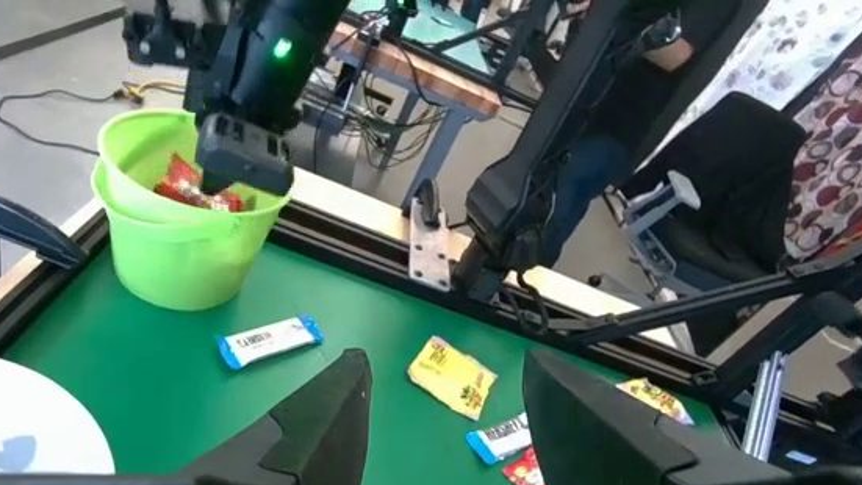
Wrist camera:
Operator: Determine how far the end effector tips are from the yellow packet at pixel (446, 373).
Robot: 39.0 cm
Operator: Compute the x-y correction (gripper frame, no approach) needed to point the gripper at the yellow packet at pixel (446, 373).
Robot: right 2.7 cm, down 19.3 cm
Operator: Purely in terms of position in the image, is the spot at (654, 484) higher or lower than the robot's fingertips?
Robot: lower
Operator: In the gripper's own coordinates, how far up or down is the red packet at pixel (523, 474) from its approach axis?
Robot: down 24.5 cm
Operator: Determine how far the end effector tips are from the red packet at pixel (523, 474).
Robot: 36.5 cm
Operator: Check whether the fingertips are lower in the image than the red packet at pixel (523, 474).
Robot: no
